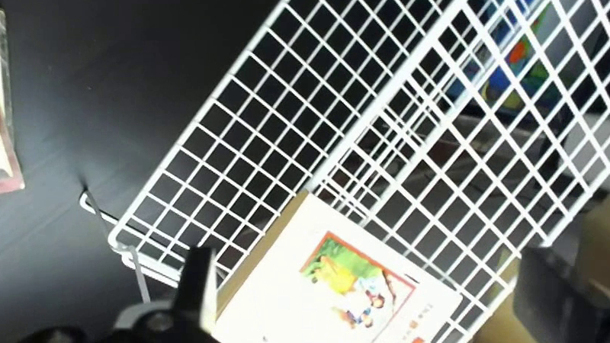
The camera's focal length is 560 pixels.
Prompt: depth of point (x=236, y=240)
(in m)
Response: 0.812 metres

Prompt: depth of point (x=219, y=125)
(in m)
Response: 0.731 metres

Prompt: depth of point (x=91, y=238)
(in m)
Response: 0.701 metres

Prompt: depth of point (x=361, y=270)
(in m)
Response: 0.395 metres

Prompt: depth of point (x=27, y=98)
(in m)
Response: 0.606 metres

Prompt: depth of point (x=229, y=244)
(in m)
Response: 0.755 metres

